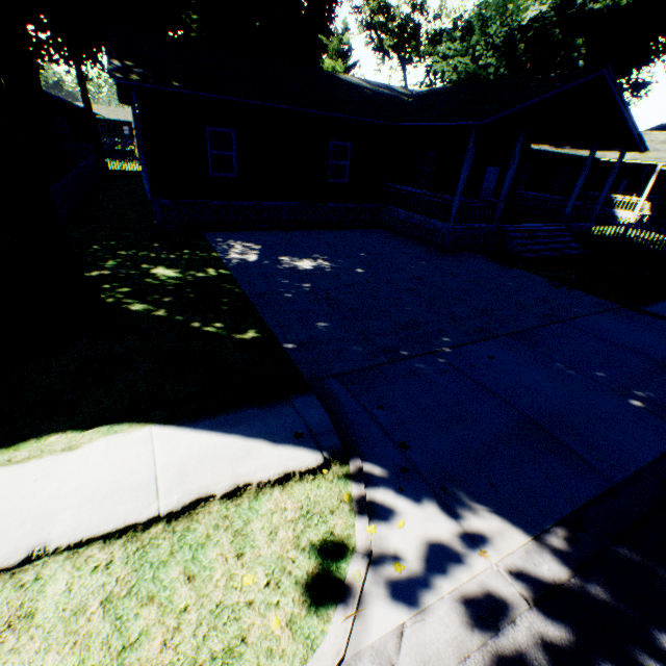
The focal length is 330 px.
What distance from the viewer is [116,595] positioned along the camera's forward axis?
2.56m

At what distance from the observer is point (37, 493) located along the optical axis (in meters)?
3.21

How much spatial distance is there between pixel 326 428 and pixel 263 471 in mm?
978

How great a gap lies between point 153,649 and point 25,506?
1887 mm

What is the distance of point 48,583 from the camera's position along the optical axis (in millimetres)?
2590

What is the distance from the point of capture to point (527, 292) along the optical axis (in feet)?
32.8

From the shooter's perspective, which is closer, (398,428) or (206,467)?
(206,467)

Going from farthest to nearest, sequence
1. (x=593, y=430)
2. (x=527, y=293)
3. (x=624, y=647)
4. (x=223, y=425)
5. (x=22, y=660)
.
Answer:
(x=527, y=293) > (x=593, y=430) > (x=223, y=425) > (x=624, y=647) > (x=22, y=660)

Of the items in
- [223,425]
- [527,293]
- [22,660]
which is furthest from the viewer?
[527,293]

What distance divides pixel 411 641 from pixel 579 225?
1977 cm

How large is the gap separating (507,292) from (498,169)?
13228 millimetres

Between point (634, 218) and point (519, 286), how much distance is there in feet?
76.7

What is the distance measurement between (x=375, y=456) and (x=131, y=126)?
291 feet

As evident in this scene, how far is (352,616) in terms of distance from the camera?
2.58 m

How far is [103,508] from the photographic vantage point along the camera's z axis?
3.14 metres

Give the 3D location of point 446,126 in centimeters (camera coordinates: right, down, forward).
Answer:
(471, -853, 1376)

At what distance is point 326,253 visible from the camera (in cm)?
1181

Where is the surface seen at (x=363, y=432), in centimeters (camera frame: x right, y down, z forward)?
(40, 130, 434)

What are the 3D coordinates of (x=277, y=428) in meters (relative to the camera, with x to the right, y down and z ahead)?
(-0.71, 1.21, 4.22)

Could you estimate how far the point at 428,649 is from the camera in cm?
251

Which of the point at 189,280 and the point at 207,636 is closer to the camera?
the point at 207,636

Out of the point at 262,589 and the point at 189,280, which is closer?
the point at 262,589

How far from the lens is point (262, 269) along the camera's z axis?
9.76 meters
